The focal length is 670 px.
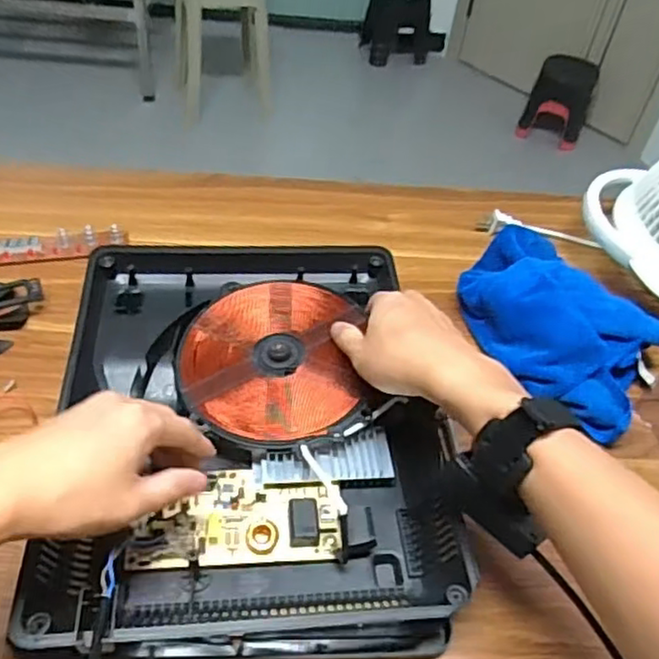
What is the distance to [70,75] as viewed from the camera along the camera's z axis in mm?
2528

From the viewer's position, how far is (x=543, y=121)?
2.524 meters

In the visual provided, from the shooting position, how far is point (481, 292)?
622 mm

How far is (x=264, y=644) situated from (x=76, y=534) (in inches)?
6.20

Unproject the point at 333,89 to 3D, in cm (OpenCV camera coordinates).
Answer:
(1.5, -98.8, 272.6)

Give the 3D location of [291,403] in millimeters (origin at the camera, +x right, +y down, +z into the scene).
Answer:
(-28, 55, 494)

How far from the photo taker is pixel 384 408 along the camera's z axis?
0.499 meters

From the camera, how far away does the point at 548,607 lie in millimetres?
451

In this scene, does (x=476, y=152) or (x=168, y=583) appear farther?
(x=476, y=152)

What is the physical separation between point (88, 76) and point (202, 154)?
0.527 metres

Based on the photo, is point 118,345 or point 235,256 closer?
point 118,345

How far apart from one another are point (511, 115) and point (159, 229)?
2283 millimetres

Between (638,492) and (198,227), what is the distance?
50.6 centimetres

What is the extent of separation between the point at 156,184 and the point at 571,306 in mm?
457

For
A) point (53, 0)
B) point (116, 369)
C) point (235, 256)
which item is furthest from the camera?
point (53, 0)

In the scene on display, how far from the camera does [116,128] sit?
2535mm

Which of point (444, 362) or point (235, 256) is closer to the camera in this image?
point (444, 362)

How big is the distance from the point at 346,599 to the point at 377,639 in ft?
0.100

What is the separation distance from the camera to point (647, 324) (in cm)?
60.1

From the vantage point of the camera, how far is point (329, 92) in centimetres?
271.4

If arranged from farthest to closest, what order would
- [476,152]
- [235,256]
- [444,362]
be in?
[476,152]
[235,256]
[444,362]

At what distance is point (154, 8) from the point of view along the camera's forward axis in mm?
2233

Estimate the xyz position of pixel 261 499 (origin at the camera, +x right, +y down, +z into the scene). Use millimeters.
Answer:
(-48, 121, 473)
